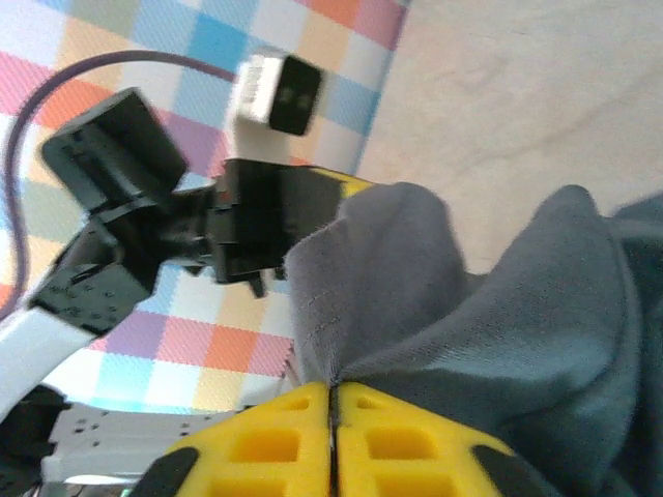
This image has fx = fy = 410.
Query: Which one is more in the foreground, the spot at [123, 166] or the spot at [289, 385]? Tell me briefly.
Result: The spot at [123, 166] is the nearer one.
